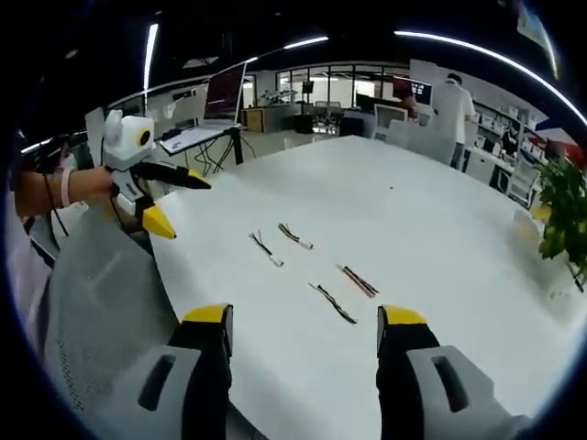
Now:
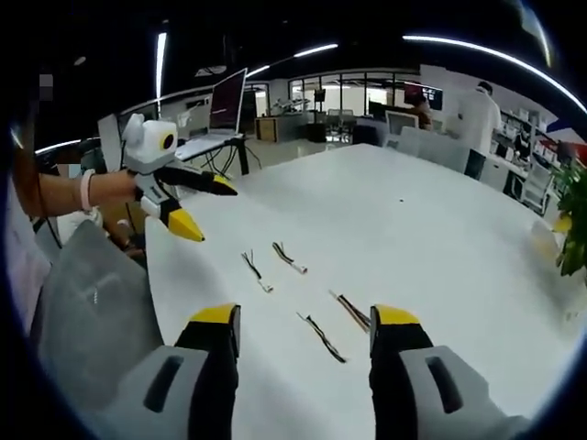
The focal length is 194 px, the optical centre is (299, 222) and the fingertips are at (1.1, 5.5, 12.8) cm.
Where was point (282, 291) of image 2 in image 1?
[292, 264]
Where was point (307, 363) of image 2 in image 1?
[322, 326]
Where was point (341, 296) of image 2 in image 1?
[346, 268]
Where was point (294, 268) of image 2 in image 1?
[301, 244]
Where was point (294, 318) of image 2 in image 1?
[305, 287]
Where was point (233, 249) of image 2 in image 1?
[240, 230]
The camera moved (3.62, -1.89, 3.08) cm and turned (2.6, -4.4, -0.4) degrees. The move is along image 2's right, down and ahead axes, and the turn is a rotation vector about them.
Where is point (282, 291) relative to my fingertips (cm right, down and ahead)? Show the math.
In image 1: (292, 264)
Lens distortion: small
With the camera's turn undone = (292, 264) rotated by (-2.6, 4.4, 0.4) degrees = (307, 273)
Disparity in x = 307 − 282 = 25 px
Pixels from centre = 307 − 299 = 8 px
Depth = (focal length × move right − pixels from centre × move ahead) / disparity = (194 × 3.62 − 8 × 3.08) / 25 = (702.28 − 24.64) / 25 = 677.64 / 25 = 27.1 cm
Right of the camera ≈ -2.4 cm
Down from the camera ≈ 10.0 cm
From the fingertips = (right, down, depth) − fingertips = (-2.4, 10.0, 27.1) − (1.1, 5.5, 12.8) = (-3.5, 4.5, 14.3) cm
Is that point where the fingertips would close? no
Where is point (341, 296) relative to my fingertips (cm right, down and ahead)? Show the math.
In image 1: (346, 268)
Lens distortion: small
With the camera's turn undone = (346, 268) rotated by (-2.6, 4.4, 0.4) degrees = (362, 279)
Disparity in x = 362 − 341 = 21 px
Pixels from centre = 362 − 299 = 63 px
Depth = (focal length × move right − pixels from centre × move ahead) / disparity = (194 × 3.62 − 63 × 3.08) / 21 = (702.28 − 194.04) / 21 = 508.24 / 21 = 24.2 cm
Right of the camera ≈ 5.6 cm
Down from the camera ≈ 9.9 cm
From the fingertips = (right, down, depth) − fingertips = (5.6, 9.9, 24.2) − (1.1, 5.5, 12.8) = (4.5, 4.4, 11.4) cm
Is that point where the fingertips would close? no
